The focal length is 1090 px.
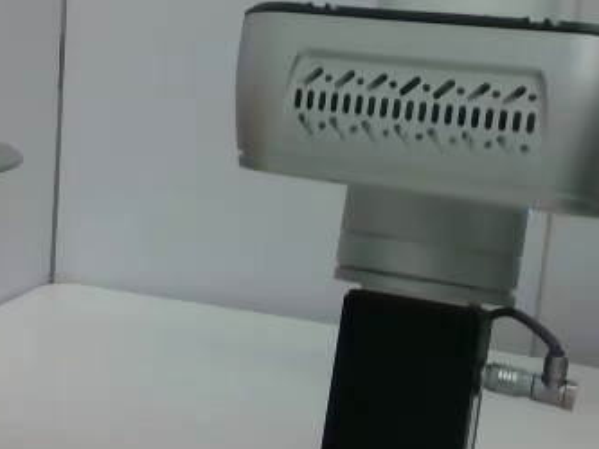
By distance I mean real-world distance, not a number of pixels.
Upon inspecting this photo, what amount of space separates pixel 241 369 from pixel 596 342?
10.79 inches

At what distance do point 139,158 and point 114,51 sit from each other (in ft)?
0.284

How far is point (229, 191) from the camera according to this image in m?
0.849

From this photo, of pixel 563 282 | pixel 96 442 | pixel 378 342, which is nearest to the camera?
pixel 378 342

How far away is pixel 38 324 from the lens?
0.771m

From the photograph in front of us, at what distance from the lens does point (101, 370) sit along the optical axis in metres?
0.687

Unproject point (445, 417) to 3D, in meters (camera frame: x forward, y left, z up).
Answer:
(0.311, -0.040, -0.054)

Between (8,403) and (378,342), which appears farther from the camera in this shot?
(8,403)

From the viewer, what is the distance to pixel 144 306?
841 mm

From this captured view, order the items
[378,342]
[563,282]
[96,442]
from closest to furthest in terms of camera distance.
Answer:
[378,342], [96,442], [563,282]

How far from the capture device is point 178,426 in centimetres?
61.4

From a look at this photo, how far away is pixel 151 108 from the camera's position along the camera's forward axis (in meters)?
0.846

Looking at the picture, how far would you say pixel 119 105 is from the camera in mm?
850

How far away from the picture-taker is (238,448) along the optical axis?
592mm

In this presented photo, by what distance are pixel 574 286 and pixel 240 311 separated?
249 millimetres

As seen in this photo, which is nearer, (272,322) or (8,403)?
(8,403)

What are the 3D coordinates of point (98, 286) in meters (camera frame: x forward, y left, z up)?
(0.883, 0.163, -0.051)

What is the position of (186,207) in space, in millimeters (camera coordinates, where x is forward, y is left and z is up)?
(858, 89, 13)

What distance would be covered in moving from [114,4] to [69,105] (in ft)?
0.289

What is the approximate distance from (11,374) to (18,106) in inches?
8.73

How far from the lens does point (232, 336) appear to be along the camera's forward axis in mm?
783

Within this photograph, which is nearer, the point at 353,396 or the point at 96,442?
the point at 353,396

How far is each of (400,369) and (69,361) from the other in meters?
0.428
